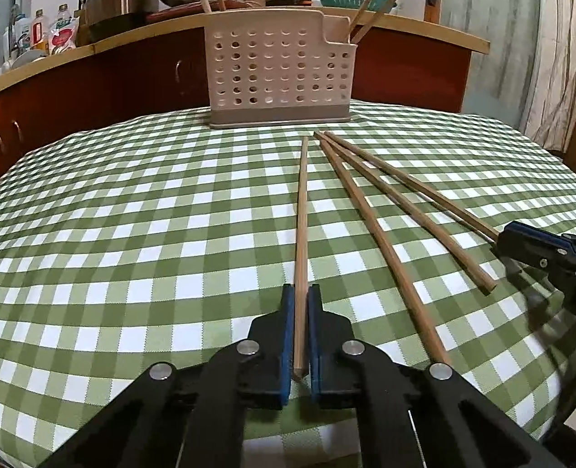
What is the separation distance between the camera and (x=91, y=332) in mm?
112

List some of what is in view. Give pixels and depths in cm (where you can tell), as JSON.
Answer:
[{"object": "red-fronted kitchen counter", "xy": [74, 81]}, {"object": "green checked tablecloth", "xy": [119, 226], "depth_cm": 17.6}, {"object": "beige perforated utensil holder", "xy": [279, 72], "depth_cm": 28.4}]

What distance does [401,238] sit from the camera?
165mm

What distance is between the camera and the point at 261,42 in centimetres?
25.7

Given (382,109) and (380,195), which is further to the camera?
(382,109)

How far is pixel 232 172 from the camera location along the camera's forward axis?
0.233 m

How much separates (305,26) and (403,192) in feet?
0.712

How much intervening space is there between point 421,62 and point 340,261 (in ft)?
2.136

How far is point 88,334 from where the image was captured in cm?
11.0

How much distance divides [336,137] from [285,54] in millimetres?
116

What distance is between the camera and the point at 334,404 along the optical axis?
0.064 meters

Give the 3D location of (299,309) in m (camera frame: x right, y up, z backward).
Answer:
(0.005, -0.034, -0.124)

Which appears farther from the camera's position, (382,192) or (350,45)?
(350,45)

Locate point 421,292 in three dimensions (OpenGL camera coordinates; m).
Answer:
(0.070, -0.032, -0.134)

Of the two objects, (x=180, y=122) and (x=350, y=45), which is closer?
(x=350, y=45)

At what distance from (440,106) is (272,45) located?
1.808 feet

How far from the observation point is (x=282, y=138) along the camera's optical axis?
0.947ft

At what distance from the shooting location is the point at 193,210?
19.1cm
